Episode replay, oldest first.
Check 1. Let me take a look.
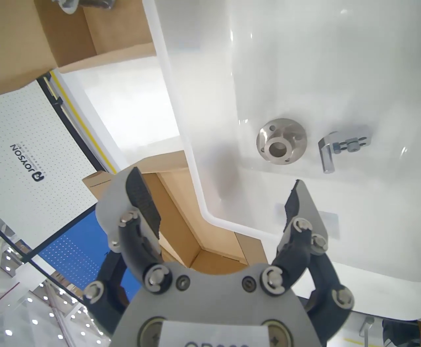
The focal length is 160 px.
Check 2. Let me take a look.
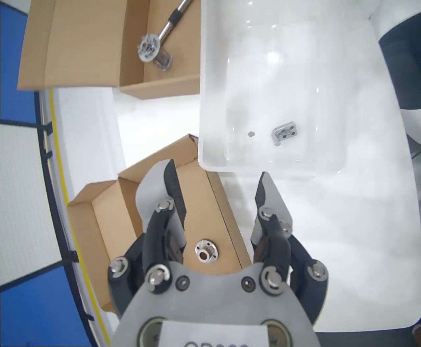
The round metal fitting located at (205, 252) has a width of 4.9 centimeters.
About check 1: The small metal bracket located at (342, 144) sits 14.4 centimeters from the camera.
